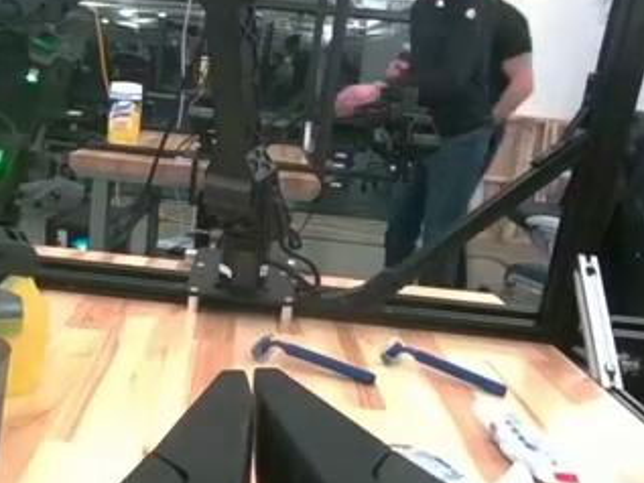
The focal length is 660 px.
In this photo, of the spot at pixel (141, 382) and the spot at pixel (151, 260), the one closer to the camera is the spot at pixel (141, 382).
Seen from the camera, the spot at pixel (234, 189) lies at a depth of seven hundred eleven millimetres.
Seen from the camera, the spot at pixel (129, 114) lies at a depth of two thousand one hundred forty-six millimetres.
